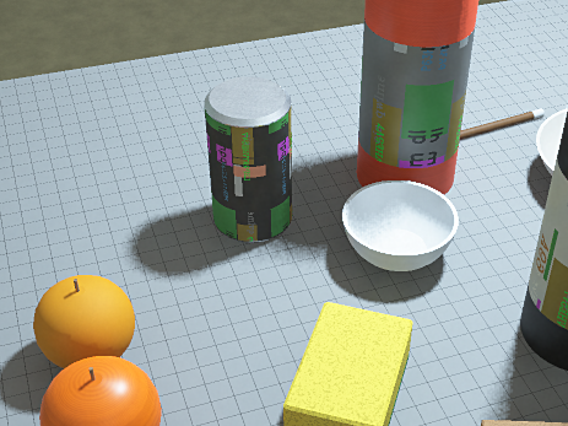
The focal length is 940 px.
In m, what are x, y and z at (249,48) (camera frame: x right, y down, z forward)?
(-0.036, -0.175, 1.013)

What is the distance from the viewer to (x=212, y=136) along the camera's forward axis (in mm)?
719

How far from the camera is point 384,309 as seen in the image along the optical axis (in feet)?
2.345

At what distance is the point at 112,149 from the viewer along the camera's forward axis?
2.876ft

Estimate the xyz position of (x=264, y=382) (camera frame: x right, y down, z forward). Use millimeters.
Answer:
(-14, 120, 663)

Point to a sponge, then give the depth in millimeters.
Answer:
(347, 382), 612 millimeters

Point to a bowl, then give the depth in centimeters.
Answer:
(399, 224), 78.1 centimeters

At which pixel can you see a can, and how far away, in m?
[249, 157], 0.715 m

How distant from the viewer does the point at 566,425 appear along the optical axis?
1.743ft

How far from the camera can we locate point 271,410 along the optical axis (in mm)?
643

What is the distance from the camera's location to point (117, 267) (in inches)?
29.75

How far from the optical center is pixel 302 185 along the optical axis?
32.78 inches

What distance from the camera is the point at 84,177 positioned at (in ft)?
2.771
